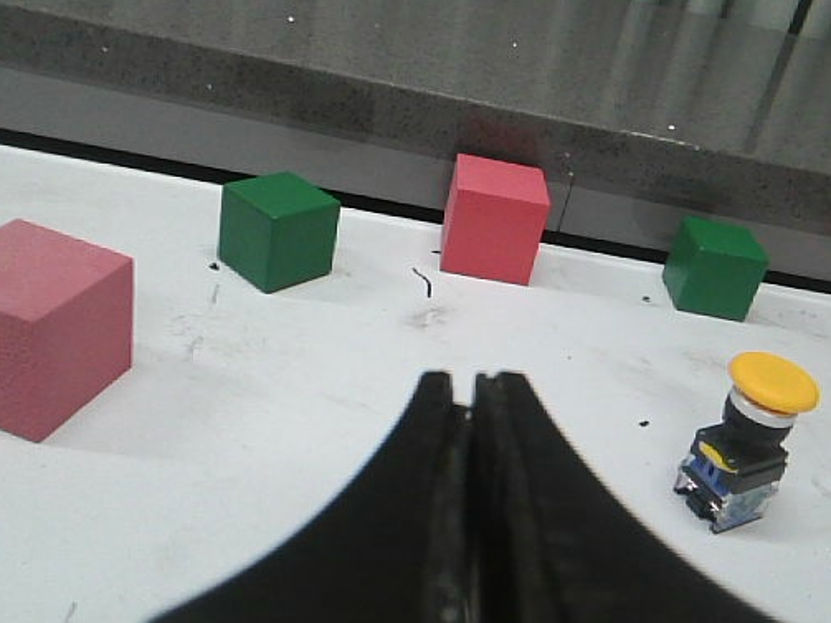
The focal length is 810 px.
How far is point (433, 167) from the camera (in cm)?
56.6
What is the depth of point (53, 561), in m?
0.281
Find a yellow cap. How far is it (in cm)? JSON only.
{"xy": [769, 380], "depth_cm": 34.6}
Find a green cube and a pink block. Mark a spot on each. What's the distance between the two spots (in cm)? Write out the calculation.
Green cube: at (276, 220), depth ≈ 43.6 cm
Pink block: at (42, 298), depth ≈ 31.4 cm
Offset in the image plane ≈ 6.8 cm
Depth offset = 43.6 − 31.4 = 12.2 cm
Straight-line distance = √(offset in the image plane² + depth offset²) = √(6.8² + 12.2²) = 14.0 cm
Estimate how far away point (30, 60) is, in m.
0.526
